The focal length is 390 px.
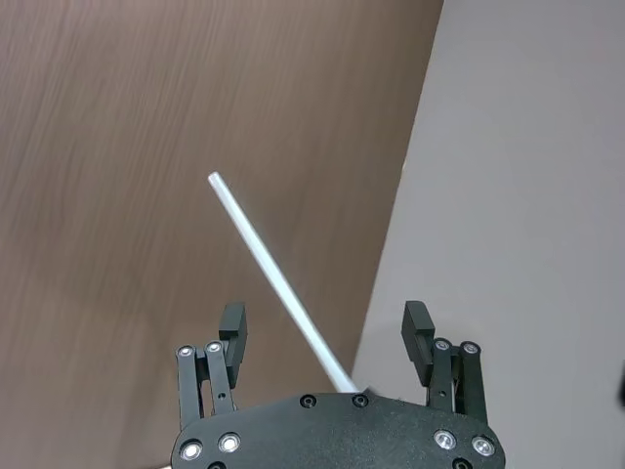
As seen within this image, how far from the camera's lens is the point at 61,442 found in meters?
0.399

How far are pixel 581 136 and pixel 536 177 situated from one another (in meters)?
0.073

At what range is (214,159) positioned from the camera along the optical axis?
1.565 ft

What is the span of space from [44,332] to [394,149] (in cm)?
62.8

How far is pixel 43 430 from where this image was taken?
38.4cm

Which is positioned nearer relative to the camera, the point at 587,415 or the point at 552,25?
the point at 587,415

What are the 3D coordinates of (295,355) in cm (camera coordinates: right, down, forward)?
(-2.8, 20.8, 67.4)

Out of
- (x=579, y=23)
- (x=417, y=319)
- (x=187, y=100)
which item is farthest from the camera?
(x=579, y=23)

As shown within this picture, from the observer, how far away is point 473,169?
623 mm

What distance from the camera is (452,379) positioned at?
0.456ft

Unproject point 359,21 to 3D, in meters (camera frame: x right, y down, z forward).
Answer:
(0.077, -0.340, 0.605)

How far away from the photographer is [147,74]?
396mm

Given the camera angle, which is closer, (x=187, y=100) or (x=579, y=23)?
(x=187, y=100)

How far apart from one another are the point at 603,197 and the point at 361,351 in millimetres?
499

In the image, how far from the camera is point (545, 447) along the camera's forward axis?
1.586 ft

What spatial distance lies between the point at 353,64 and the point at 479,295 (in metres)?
0.411

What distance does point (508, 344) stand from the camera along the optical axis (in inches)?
21.04

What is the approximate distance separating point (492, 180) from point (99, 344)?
1.901 feet

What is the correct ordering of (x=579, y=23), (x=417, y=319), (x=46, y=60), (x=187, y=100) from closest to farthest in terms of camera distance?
(x=417, y=319), (x=46, y=60), (x=187, y=100), (x=579, y=23)

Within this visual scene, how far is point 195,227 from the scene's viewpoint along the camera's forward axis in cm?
47.7

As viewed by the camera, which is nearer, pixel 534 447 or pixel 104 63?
pixel 104 63

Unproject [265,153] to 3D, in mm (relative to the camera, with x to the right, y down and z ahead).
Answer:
(-64, -114, 533)

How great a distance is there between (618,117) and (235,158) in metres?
0.479
